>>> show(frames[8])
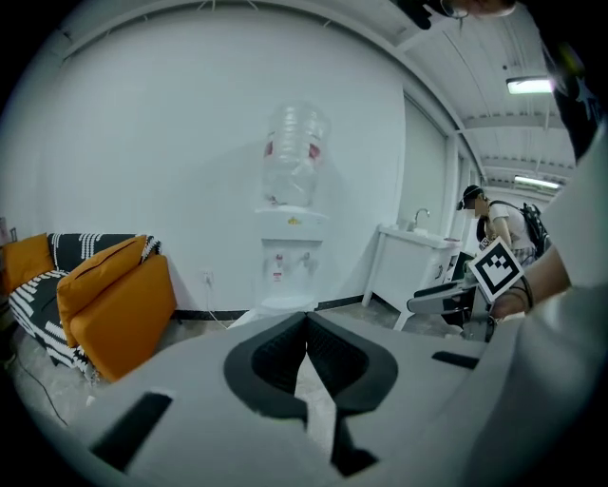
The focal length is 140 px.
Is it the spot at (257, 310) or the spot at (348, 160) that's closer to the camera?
spot at (257, 310)
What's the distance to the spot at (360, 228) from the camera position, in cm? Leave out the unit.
110
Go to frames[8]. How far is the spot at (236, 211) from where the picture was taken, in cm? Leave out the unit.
78
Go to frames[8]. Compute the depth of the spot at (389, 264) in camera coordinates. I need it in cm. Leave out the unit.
110
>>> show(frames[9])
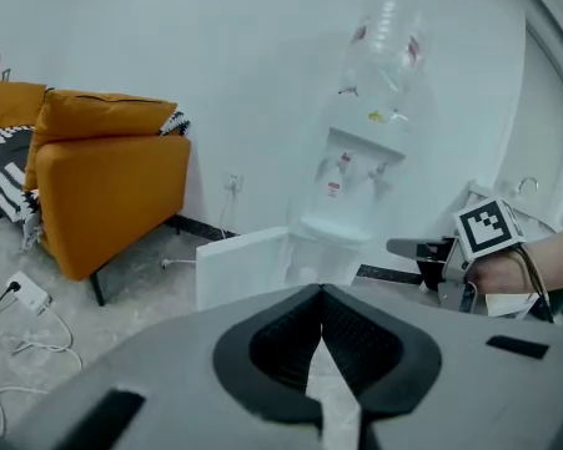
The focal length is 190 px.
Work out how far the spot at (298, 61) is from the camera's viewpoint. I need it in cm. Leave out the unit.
65
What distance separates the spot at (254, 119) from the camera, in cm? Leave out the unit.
80
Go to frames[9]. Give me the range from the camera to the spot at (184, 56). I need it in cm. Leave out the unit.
69
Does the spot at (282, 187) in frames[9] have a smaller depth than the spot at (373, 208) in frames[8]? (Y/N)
Y
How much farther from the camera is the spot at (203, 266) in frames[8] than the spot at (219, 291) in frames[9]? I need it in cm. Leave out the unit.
27
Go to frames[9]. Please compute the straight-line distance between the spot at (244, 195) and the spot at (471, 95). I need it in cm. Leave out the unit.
139
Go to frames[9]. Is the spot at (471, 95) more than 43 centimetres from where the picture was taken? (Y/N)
Y
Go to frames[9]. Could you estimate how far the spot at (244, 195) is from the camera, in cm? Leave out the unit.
97
